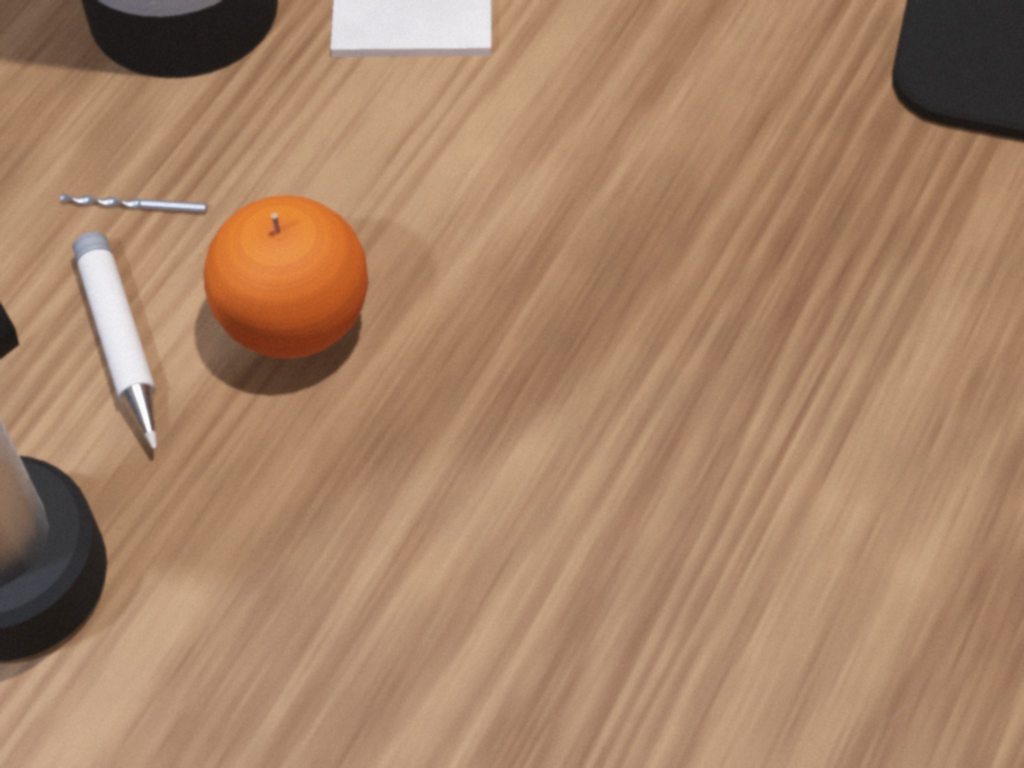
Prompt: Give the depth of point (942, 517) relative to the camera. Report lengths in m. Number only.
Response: 0.688

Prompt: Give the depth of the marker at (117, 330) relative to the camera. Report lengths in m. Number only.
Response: 0.718

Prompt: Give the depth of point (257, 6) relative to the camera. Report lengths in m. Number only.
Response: 0.802

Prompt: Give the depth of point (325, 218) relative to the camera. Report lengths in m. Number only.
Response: 0.697

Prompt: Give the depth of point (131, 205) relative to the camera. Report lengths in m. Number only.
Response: 0.767

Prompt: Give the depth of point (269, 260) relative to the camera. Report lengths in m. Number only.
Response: 0.682

